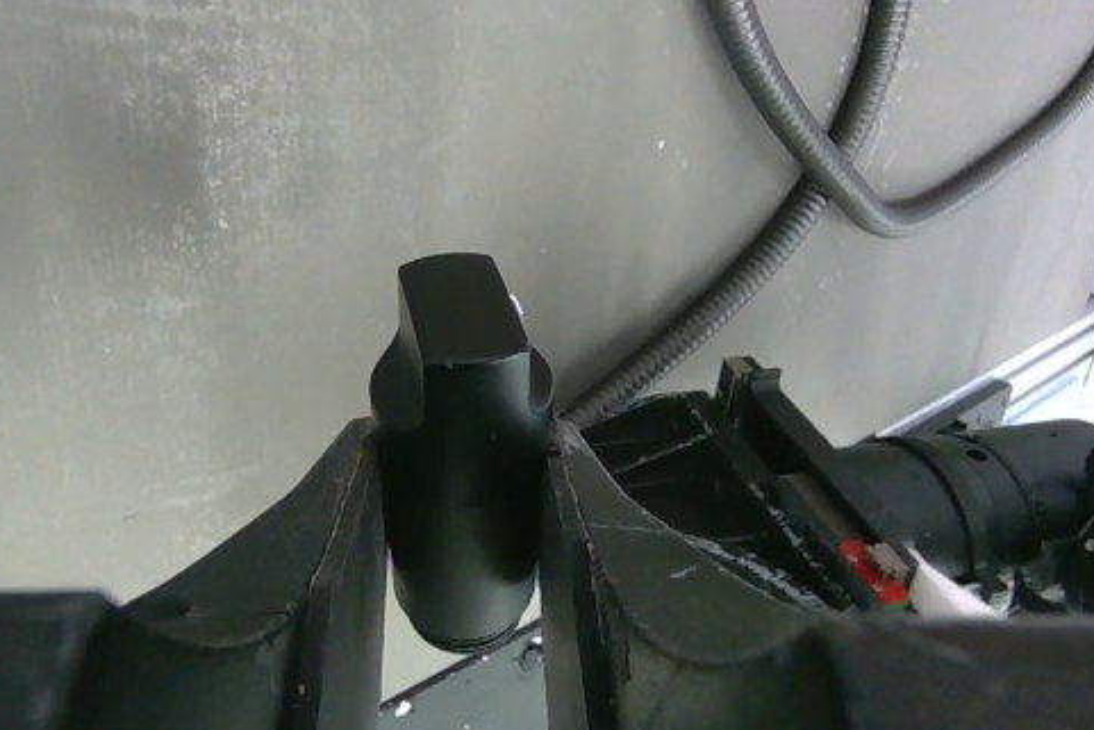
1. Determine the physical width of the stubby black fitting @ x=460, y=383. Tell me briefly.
Edge to edge, the stubby black fitting @ x=460, y=383 spans 0.9 inches.
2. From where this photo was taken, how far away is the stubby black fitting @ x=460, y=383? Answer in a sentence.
Looking through the camera, the stubby black fitting @ x=460, y=383 is about 4.2 inches away.
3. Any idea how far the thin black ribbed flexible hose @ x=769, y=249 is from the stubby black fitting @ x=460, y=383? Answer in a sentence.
Measured in 3D, the distance from the thin black ribbed flexible hose @ x=769, y=249 to the stubby black fitting @ x=460, y=383 is 11.2 inches.
